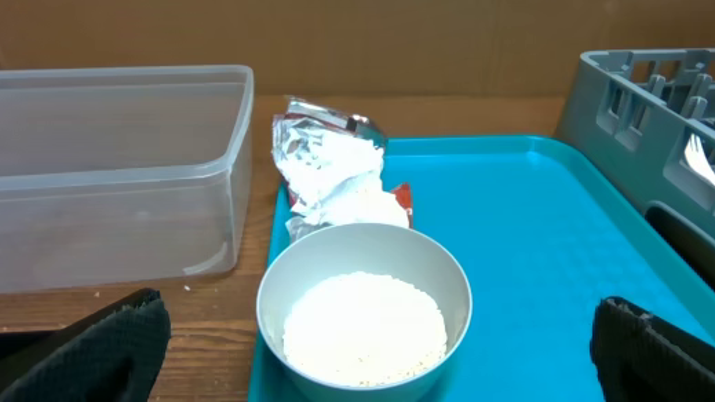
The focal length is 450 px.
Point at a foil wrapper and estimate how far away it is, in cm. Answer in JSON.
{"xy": [329, 142], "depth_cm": 38.9}
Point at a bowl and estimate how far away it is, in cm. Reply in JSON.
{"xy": [372, 248], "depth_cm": 30.3}
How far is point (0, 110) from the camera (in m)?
0.39
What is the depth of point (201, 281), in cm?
31.8
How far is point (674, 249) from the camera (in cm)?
35.6
